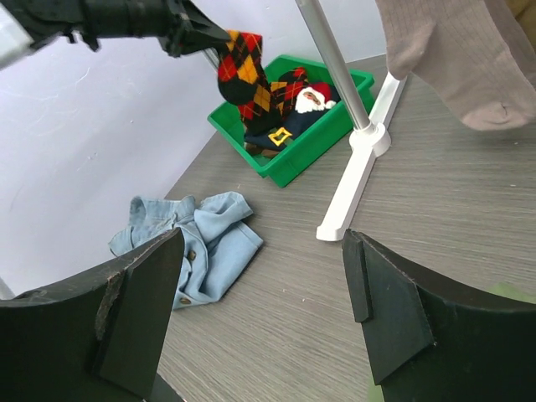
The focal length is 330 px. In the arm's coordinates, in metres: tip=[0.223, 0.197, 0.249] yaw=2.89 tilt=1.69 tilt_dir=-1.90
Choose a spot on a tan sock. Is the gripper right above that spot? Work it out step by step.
Tan sock: pixel (447, 41)
Going straight down, the gripper lands at: (411, 393)
Gap right in the image ≈ 0.154 m
Gap up in the image ≈ 0.221 m
Image right, in the arm's axes = (cos(yaw), sin(yaw)) = (cos(2.89), sin(2.89)) = (-0.969, 0.249)
Image up, in the arm's axes = (-sin(yaw), cos(yaw)) = (-0.249, -0.969)
Move = gap right × image right + gap up × image up = 0.154 × (-0.969, 0.249) + 0.221 × (-0.249, -0.969) = (-0.204, -0.176) m
Goal = tip + move = (0.223, 0.197) + (-0.204, -0.176) = (0.019, 0.021) m
Length of the move = √((-0.204)² + (-0.176)²) = 0.269 m
Lined up (within 0.02 m)? 0.269 ≥ 0.02, so no
